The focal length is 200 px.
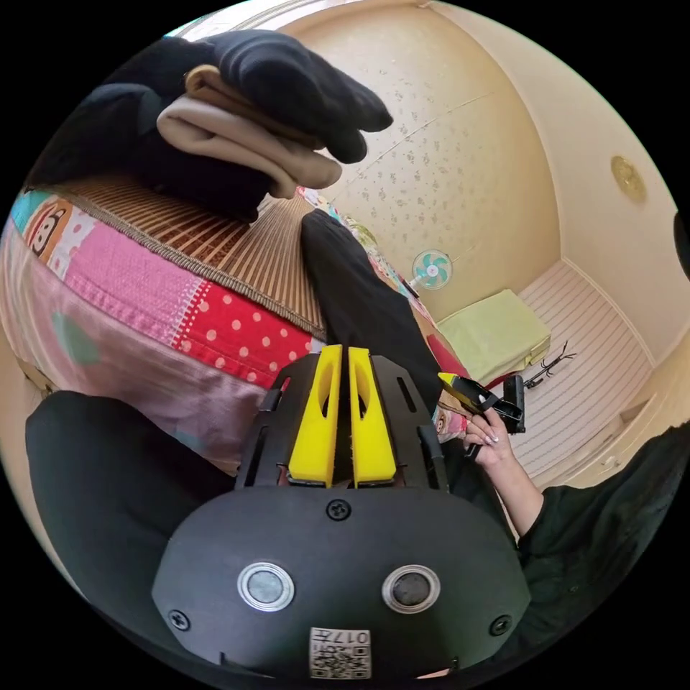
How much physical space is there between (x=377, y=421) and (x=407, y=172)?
6.215 ft

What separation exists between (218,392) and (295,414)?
0.418 ft

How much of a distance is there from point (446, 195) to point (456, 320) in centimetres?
147.0

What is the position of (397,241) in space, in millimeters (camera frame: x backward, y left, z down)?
(-1637, -431, -984)

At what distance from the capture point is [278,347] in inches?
6.93

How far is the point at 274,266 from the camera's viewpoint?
223mm

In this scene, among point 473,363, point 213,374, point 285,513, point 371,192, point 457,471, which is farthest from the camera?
point 473,363

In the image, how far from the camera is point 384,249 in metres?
1.680

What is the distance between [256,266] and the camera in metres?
0.194

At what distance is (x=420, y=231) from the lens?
1.585 metres

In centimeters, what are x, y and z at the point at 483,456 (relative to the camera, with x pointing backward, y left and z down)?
(-28.3, -23.6, 18.3)

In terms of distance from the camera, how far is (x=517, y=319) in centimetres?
184.3

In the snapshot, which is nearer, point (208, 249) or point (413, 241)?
point (208, 249)

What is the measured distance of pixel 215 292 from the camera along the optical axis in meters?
0.140

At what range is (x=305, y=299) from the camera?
0.232 m

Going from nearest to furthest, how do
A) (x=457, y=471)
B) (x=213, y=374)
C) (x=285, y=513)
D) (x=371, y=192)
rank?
1. (x=285, y=513)
2. (x=213, y=374)
3. (x=457, y=471)
4. (x=371, y=192)

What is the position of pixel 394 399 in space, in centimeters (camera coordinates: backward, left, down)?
(-8.7, -2.0, 2.1)

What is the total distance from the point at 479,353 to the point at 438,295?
2.640 feet

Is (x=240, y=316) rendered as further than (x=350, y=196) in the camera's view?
No

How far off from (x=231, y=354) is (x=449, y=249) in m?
2.167

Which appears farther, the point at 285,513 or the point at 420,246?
the point at 420,246

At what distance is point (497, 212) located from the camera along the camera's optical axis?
1.420 m

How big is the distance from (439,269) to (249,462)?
1.899 meters
